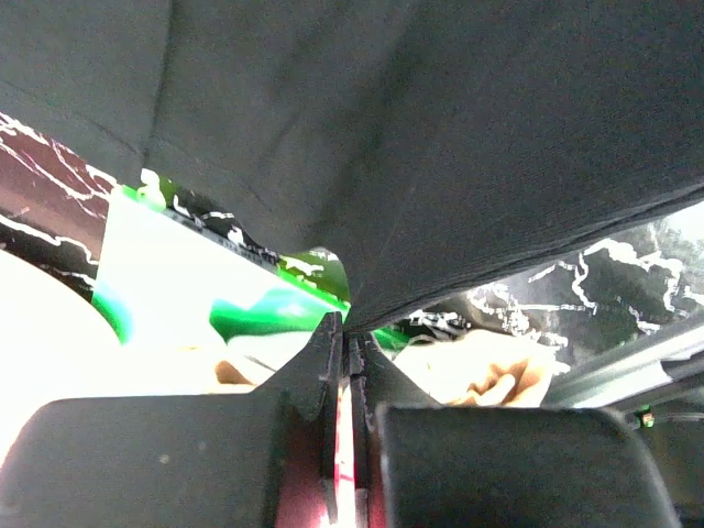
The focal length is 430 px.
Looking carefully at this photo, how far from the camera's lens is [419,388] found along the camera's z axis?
0.082 metres

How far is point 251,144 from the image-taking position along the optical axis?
0.659 feet

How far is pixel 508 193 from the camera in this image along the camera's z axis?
0.178 m

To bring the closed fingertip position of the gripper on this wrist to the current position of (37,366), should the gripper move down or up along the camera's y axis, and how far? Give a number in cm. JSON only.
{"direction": "down", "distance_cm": 6.0}

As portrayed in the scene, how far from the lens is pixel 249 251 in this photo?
248mm

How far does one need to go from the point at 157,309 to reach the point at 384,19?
24.9 cm

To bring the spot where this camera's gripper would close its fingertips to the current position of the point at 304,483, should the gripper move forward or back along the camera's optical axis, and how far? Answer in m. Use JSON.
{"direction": "back", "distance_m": 0.095}

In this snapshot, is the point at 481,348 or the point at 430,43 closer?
the point at 430,43

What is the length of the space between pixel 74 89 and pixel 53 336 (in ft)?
0.684

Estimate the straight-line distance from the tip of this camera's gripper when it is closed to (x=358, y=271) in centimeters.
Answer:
8.9

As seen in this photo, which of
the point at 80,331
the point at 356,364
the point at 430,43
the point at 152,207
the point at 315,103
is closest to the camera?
the point at 356,364

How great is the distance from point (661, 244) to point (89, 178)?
291 millimetres

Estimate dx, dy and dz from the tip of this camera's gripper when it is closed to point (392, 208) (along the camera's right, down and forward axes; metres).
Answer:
(0.020, -0.048, 0.056)

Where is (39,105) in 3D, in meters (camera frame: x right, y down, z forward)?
(-0.148, -0.077, 0.200)

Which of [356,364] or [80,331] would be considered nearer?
[356,364]

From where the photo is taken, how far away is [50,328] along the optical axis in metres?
0.313

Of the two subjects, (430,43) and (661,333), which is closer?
(430,43)

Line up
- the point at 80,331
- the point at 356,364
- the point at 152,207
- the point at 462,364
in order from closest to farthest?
the point at 356,364 < the point at 152,207 < the point at 462,364 < the point at 80,331

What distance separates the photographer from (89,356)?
1.093 ft

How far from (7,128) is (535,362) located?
1.060 feet

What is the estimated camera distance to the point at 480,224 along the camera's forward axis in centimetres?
18.1

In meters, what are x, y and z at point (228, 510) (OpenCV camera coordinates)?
(-0.009, 0.017, 0.030)

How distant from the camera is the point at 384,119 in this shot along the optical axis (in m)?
0.184

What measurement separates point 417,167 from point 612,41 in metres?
0.083

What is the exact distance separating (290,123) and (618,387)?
0.900ft

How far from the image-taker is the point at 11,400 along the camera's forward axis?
35.9 cm

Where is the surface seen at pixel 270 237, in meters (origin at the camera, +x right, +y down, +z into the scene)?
(-0.046, -0.017, 0.237)
